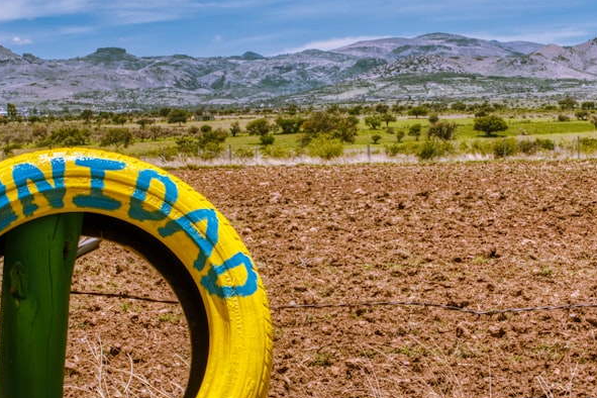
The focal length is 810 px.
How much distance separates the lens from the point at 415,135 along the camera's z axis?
5456 centimetres

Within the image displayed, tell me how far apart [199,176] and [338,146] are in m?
8.29

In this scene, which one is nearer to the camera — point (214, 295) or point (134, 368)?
point (214, 295)

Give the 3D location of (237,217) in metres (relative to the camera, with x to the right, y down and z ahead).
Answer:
(-1.00, 0.31, 13.31)

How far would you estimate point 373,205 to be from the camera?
14.0 metres

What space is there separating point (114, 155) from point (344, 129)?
5050cm

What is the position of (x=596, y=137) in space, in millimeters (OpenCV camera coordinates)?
(17366, -3549, 46990)

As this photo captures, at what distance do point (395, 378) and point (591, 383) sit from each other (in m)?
1.39

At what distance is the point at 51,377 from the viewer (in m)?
1.92

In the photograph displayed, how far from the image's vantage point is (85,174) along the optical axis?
1820 mm

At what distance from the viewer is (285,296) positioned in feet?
27.1

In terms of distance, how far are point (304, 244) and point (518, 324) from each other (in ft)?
14.5

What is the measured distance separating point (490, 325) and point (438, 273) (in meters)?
2.24

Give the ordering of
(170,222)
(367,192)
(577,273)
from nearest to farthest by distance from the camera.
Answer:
(170,222)
(577,273)
(367,192)

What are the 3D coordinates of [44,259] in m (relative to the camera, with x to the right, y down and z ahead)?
(-0.59, 0.14, 1.87)

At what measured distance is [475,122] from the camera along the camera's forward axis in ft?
198

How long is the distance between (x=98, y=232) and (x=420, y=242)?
9.08 meters

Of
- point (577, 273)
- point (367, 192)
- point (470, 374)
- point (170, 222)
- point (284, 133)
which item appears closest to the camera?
point (170, 222)

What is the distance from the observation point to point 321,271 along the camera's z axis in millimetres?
9405

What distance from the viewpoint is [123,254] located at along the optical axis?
35.2 feet

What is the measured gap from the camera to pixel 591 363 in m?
6.02

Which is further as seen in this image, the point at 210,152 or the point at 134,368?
the point at 210,152
